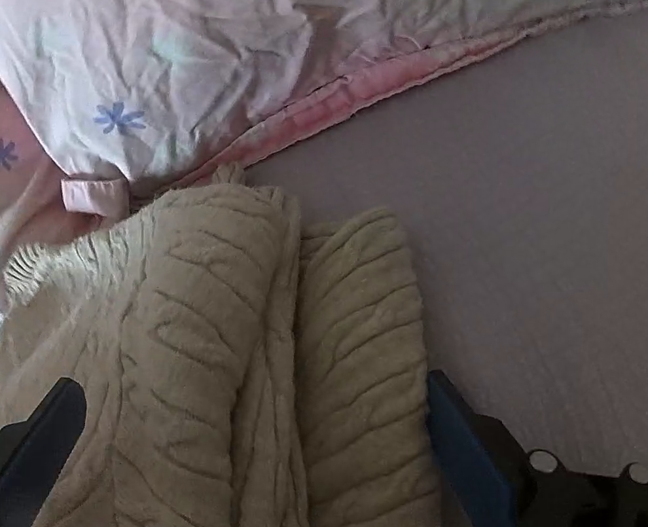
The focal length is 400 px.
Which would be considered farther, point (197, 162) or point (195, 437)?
point (197, 162)

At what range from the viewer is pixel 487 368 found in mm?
114

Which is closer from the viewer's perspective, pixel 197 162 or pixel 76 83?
pixel 76 83

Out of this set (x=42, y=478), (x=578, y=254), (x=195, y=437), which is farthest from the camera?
(x=578, y=254)

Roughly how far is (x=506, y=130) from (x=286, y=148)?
111 millimetres

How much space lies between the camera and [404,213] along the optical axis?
6.05 inches

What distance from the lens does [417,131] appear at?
16.7cm

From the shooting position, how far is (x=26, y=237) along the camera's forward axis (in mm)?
223

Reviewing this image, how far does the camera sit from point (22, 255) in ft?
0.72

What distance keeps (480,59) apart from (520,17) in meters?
0.03

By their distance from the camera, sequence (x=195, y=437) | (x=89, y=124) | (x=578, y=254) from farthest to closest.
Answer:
(x=89, y=124) > (x=578, y=254) > (x=195, y=437)

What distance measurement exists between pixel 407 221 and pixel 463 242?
2.4cm

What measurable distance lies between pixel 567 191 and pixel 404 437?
10.0 cm

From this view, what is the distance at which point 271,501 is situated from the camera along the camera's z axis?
91 millimetres

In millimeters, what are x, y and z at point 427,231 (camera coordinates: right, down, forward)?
(38, -12, 145)

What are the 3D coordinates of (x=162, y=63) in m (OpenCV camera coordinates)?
(-0.063, -0.082, 0.140)

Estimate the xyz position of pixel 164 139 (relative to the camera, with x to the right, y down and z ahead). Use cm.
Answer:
(-7.7, -6.2, 18.0)

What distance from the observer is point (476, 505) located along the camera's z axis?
0.07 metres

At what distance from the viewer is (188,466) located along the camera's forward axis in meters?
0.09

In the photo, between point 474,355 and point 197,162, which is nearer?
point 474,355

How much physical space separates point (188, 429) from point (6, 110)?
24.3cm

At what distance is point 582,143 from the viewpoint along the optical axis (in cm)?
12.7

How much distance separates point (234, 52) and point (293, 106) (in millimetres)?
48
